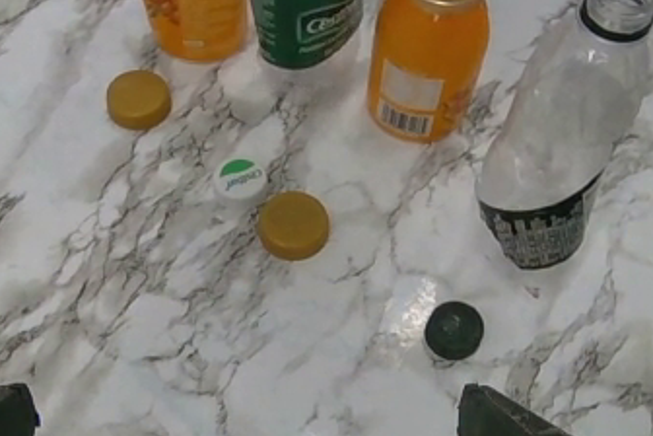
Does moving the black cap @ (453, 329) to the image centre require decreasing its x-coordinate? Yes.
For a person standing where the camera is and facing the same way, which hand, left or right, is farther from the black cap @ (453, 329)? Left.
